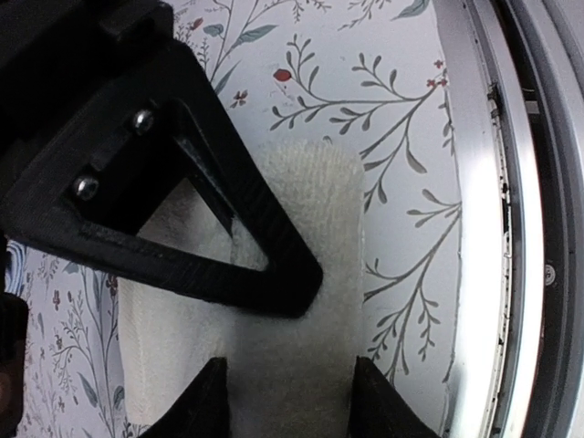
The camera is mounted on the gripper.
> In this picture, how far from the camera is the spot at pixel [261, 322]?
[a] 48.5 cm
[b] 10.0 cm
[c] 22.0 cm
[b] 10.0 cm
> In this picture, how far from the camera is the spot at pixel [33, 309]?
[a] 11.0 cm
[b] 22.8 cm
[b] 22.8 cm
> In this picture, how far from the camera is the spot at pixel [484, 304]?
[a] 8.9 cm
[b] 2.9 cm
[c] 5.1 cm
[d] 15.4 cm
[a] 8.9 cm
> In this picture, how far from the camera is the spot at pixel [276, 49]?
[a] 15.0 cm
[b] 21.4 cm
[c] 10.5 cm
[a] 15.0 cm
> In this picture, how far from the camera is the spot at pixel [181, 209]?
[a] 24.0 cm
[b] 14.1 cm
[b] 14.1 cm
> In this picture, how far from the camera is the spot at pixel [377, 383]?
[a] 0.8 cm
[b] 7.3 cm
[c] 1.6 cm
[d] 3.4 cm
[b] 7.3 cm
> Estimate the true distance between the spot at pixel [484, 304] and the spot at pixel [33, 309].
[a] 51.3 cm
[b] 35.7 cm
[b] 35.7 cm
